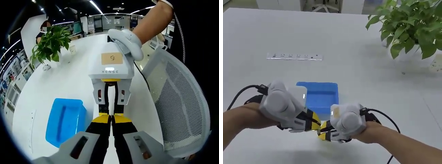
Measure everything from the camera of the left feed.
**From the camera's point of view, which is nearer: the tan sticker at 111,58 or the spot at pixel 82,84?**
The tan sticker at 111,58.

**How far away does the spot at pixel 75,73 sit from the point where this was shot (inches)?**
~15.1 in.

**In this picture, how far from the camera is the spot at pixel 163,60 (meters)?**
~0.242 m.

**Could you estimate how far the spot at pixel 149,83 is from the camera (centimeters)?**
~32.8 cm.

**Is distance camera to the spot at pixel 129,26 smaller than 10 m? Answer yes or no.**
Yes.

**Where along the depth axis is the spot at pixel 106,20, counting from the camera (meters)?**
~4.014 m.

